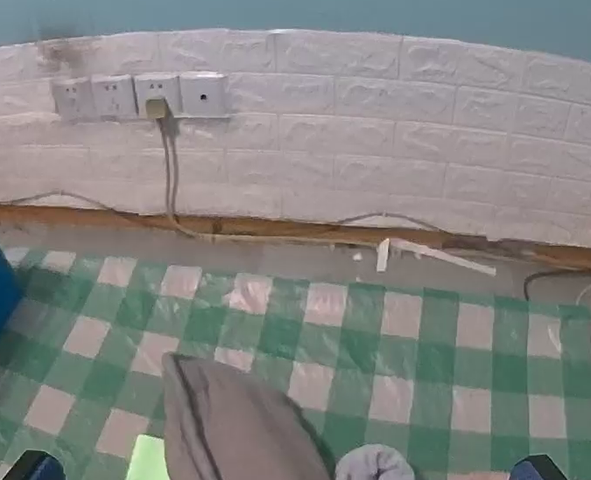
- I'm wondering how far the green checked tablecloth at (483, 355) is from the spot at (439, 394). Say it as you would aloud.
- Five centimetres
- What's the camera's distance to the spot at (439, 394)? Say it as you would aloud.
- Thirty-seven centimetres
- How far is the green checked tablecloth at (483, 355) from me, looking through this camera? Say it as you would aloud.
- Thirty-nine centimetres
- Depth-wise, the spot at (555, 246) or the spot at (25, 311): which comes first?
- The spot at (25, 311)
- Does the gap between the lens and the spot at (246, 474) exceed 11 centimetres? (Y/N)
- Y
